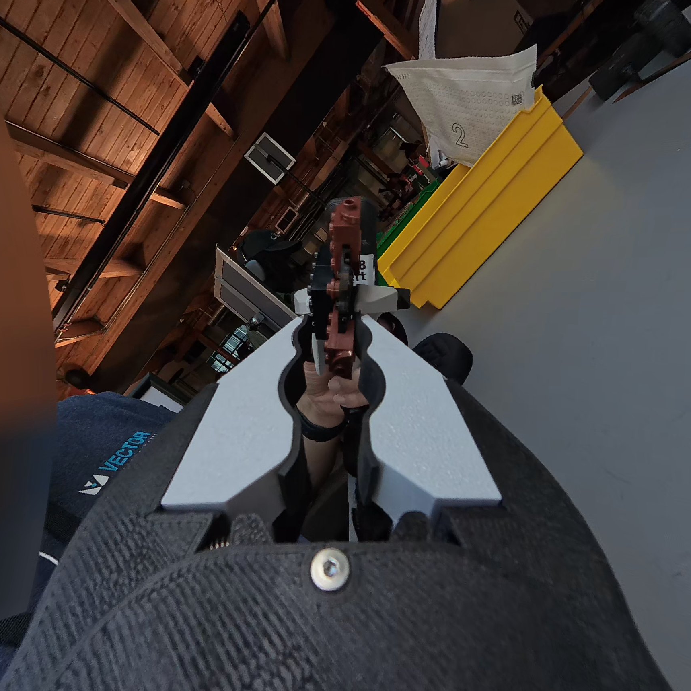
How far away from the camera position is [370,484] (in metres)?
0.07

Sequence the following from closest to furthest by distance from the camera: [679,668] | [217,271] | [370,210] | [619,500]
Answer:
[679,668], [619,500], [370,210], [217,271]

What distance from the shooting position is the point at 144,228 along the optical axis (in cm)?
479.7

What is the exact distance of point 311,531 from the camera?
512mm

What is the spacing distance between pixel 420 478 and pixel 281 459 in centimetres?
3.0

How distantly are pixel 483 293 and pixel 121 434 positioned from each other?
1.440ft

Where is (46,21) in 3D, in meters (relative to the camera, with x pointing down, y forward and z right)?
(-2.223, 2.148, -2.051)

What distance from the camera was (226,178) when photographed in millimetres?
4793

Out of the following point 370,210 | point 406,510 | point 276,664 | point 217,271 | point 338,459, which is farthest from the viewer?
point 217,271

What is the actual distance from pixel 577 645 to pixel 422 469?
0.106ft

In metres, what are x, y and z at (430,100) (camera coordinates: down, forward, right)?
(-0.389, 0.517, 0.134)

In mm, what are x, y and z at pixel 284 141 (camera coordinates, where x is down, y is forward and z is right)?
(-2993, 4707, -904)

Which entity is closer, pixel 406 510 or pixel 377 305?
pixel 406 510

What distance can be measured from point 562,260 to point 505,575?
0.33m

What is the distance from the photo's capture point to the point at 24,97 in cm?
234.6

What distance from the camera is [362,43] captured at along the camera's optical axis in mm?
4445

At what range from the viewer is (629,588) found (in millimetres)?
123

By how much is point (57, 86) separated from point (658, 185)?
3.87m

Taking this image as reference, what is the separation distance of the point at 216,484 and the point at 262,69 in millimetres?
5916

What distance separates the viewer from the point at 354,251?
0.13 metres

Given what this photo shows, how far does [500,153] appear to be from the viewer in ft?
1.37

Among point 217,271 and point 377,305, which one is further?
point 217,271
